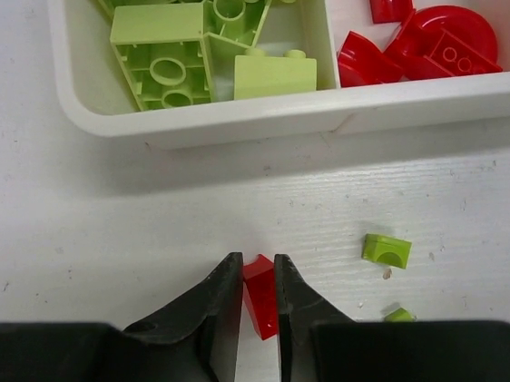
Prompt: Taking image rows numbered from the bottom, is the row of the lime-green brick located at (262, 76) minus the row of the lime green lego located at (386, 249) negative or positive?
Response: Positive

Prompt: From the camera's angle, does the lime-green brick located at (262, 76) head right if it's pushed away from the lime green lego located at (386, 249)?
Response: No

Prompt: If a visual-servo error is the lime green lego located at (386, 249)'s pixel position minus the lime-green brick located at (262, 76)'s, does the x part of that error point right or left?
Response: Right

